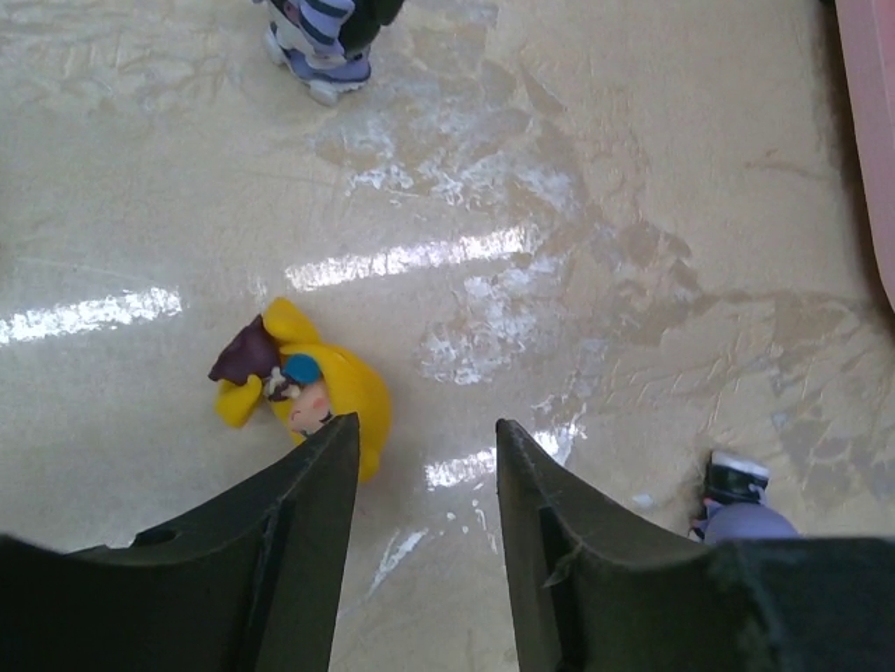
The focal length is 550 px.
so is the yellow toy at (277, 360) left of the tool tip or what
Yes
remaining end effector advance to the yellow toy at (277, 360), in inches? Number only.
0.8
